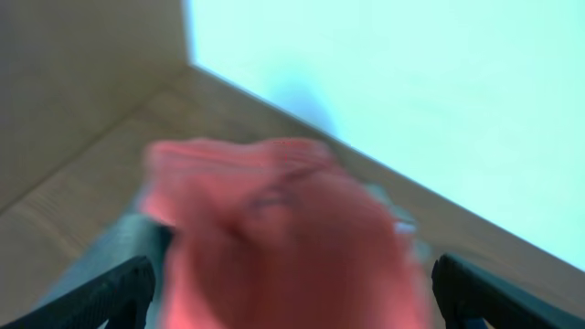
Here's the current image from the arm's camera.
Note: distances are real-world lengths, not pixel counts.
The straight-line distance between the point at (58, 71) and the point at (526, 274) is 68.7 cm.
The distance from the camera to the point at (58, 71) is 34.0 cm.
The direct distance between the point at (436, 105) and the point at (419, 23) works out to 11.0 cm.
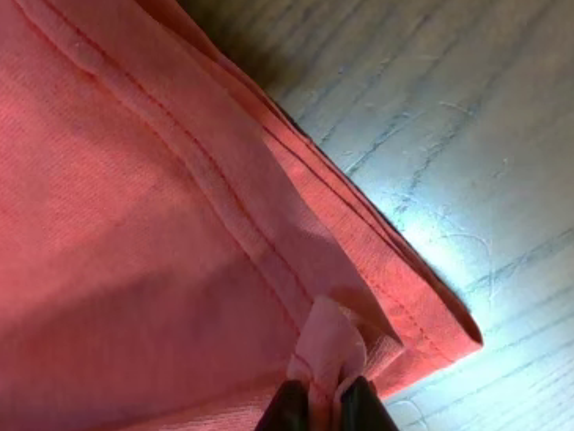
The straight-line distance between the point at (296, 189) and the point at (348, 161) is 2.5 cm.
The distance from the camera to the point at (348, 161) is 15.4 cm.
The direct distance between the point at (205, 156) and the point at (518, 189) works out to 10.0 cm.
